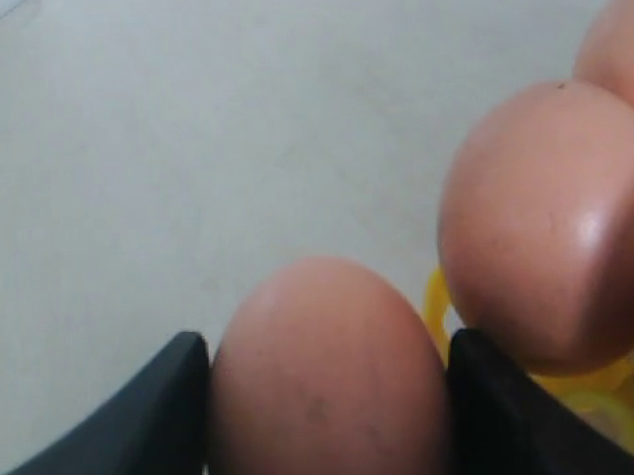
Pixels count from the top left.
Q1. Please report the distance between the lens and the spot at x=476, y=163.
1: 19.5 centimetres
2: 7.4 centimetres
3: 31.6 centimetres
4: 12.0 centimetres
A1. 4

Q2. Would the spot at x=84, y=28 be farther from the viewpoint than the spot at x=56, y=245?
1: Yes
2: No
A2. 1

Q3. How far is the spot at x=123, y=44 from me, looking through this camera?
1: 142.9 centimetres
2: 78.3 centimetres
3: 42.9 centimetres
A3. 3

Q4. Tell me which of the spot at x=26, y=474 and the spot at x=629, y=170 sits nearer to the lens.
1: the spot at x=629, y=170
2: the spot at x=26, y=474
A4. 2

